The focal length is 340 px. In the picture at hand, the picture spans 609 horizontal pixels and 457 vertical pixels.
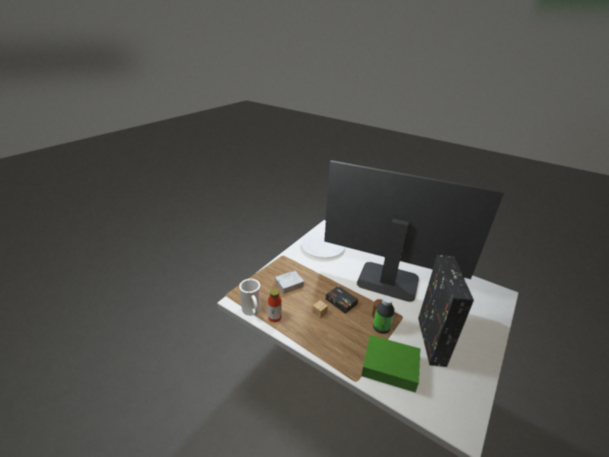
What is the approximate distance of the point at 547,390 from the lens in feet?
5.687

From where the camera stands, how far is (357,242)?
51.25 inches

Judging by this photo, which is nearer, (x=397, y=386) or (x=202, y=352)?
(x=397, y=386)

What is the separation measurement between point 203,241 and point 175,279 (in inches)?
18.02

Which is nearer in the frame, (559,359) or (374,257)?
(374,257)

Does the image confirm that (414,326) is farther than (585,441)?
No

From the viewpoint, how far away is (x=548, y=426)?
1.581 meters

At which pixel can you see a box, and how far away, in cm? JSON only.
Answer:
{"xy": [392, 363], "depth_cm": 97.3}

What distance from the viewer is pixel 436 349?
985mm

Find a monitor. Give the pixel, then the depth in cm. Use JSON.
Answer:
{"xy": [406, 223], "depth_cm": 116.9}

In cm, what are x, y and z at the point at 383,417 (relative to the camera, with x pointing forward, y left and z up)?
(159.1, -36.4, -87.0)

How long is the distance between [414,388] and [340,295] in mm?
388

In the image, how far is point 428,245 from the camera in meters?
1.195

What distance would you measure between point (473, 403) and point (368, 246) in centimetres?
58.5

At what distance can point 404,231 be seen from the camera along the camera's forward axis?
117.3 cm

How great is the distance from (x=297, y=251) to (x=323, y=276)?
0.189 metres

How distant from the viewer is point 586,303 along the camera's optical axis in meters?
2.276

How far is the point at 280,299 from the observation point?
111.4 cm

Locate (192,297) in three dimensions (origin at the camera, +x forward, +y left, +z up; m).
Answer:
(2.201, 0.718, -0.440)
